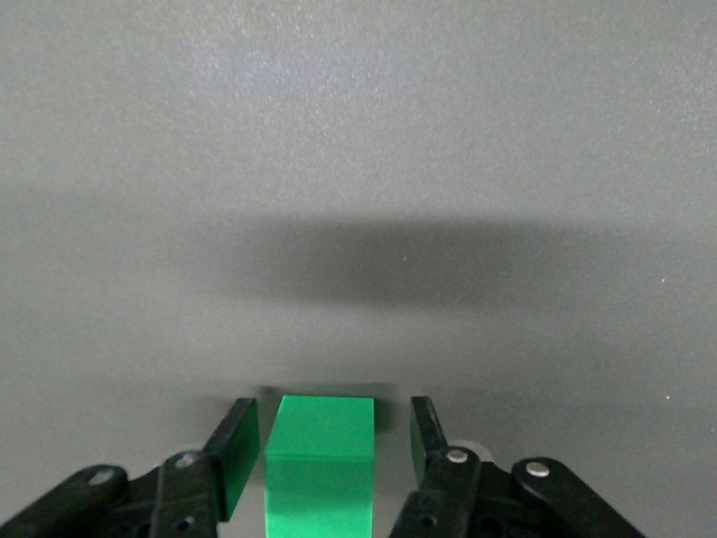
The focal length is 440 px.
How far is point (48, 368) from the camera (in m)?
0.162
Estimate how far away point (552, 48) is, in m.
0.132
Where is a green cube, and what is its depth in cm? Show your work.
Pixel: (319, 460)
Opposite edges: (264, 466), (374, 466)
Span in pixels = 374 - 264 = 110 px
Actual span ≈ 3.3 cm
Distance = focal length × actual span / span in pixels = 440 × 3.3 / 110 = 13.2 cm
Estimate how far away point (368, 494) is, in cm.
13.2
